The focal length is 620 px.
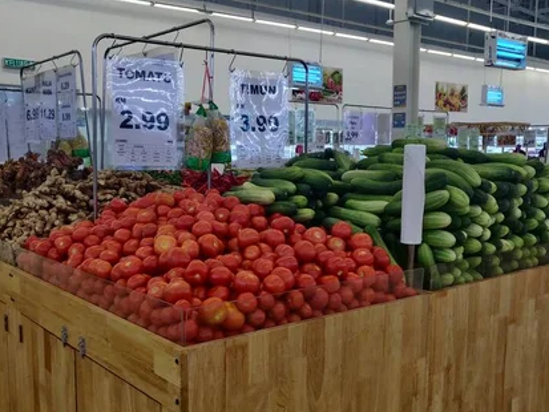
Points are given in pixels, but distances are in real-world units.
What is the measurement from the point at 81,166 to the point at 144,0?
958cm

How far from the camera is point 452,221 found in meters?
2.84

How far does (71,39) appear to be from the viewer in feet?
43.6

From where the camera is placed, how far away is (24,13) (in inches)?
498

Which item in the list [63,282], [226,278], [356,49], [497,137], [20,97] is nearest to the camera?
[226,278]

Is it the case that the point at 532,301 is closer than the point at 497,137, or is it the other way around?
the point at 532,301

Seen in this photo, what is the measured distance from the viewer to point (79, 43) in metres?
13.4

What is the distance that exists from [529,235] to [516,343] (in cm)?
56

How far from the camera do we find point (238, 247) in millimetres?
2466

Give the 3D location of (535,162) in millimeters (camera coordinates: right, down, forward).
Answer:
(1426, -234, 3433)

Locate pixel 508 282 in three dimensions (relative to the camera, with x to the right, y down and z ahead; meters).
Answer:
(1.15, 0.38, 3.05)

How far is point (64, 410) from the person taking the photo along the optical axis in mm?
2522

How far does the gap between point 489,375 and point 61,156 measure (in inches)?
127

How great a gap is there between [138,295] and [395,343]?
1.06 m

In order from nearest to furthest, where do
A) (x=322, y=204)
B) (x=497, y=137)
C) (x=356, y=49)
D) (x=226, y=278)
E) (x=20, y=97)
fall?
(x=226, y=278), (x=322, y=204), (x=20, y=97), (x=497, y=137), (x=356, y=49)

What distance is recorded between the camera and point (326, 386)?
7.25 ft

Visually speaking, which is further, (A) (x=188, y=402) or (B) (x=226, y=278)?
(B) (x=226, y=278)

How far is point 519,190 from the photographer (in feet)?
10.4

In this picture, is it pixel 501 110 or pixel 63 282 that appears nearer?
pixel 63 282

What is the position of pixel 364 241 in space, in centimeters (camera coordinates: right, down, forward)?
(38, 15, 261)

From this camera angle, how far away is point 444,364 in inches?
107

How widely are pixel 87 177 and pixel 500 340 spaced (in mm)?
2772

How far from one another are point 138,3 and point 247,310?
43.3 feet
